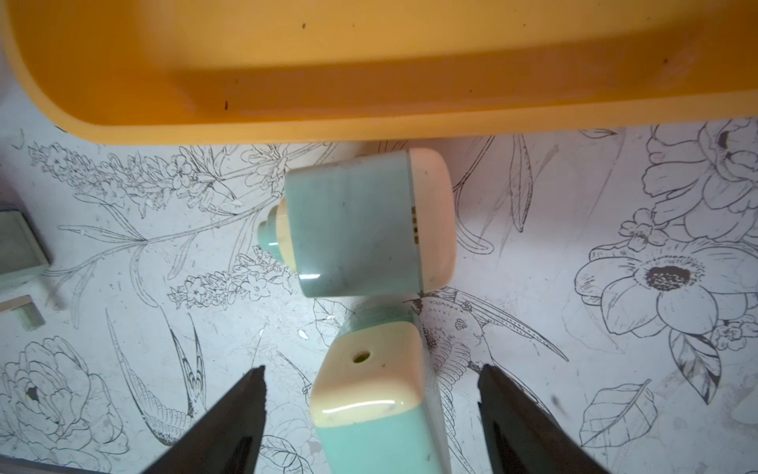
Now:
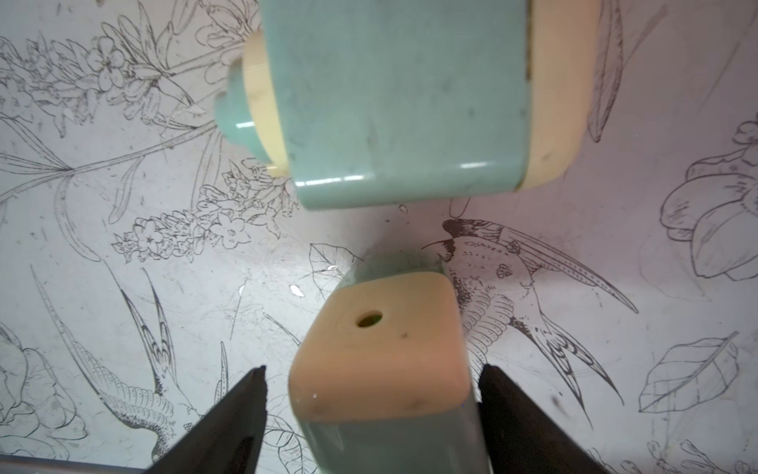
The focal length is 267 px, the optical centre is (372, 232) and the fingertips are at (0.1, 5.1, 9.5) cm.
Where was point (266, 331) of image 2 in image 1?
[278, 366]
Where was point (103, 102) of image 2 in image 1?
[174, 196]
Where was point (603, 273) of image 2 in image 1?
[537, 328]
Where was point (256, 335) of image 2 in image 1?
[270, 368]
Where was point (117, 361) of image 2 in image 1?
[160, 386]
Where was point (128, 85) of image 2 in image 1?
[192, 186]
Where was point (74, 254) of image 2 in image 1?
[139, 301]
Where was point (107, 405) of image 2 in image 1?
[147, 424]
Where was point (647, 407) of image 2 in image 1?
[587, 442]
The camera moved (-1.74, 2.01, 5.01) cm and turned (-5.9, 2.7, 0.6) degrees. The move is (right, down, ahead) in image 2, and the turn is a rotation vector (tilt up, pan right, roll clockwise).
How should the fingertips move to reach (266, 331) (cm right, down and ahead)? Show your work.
In image 1: (278, 366)
Lens distortion: small
Corrected for the turn = (278, 366) rotated by (5.9, -2.7, -0.6) degrees = (269, 336)
Disparity in y = 336 - 331 = 5 px, too small to triangulate
Depth by eye ≈ 16.5 cm
Right of the camera ≈ -6.6 cm
Down from the camera ≈ 5.7 cm
Offset = (right, down, depth) - fingertips = (-6.6, 5.7, 16.5) - (0.1, 5.1, 9.5) = (-6.7, 0.6, 7.0) cm
Would closing now pinch that exact spot? no
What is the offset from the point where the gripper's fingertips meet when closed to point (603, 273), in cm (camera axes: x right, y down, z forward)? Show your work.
In image 1: (537, 328)
Lens distortion: small
Corrected for the turn = (537, 328) rotated by (5.9, -2.7, -0.6) degrees = (516, 294)
Disparity in x = 516 - 603 = -87 px
Pixels from centre = 516 - 372 = 144 px
Depth = (focal length * move right - pixels from centre * move ahead) / disparity = (267 * (-1.74) - 144 * 5.01) / (-87) = (-464.58 - 721.44) / (-87) = -1186.02 / (-87) = 13.6 cm
Right of the camera ≈ 11.8 cm
Down from the camera ≈ 1.9 cm
Offset = (right, down, depth) - fingertips = (11.8, 1.9, 13.6) - (0.1, 5.1, 9.5) = (11.7, -3.2, 4.1) cm
Would closing now pinch that exact spot? no
